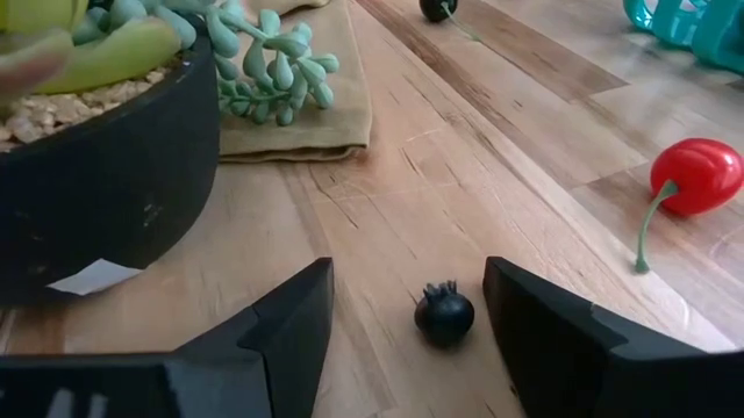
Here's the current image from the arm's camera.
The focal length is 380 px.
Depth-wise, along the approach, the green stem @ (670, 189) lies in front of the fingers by 0.9 inches.
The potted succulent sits 3.1 inches from the gripper's fingertips.
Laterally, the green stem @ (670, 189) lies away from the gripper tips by 3.4 inches right.
